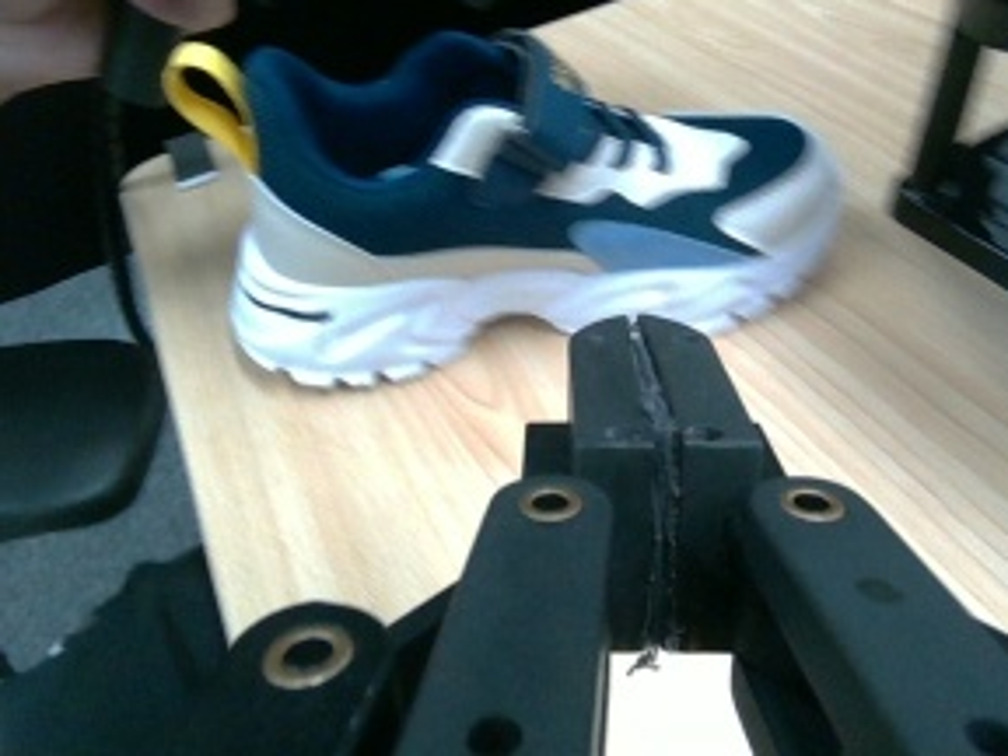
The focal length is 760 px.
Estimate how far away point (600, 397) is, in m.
0.09
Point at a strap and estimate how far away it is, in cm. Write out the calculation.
Pixel: (222, 120)
Opposite edges: (173, 55), (254, 137)
Span in the image = √((254 − 173)² + (137 − 55)²) = 115 px
True span ≈ 3.3 cm
Depth = focal length × true span / span in the image = 760 × 3.3 / 115 = 21.8 cm
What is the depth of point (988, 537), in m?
0.21
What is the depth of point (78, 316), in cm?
122.7
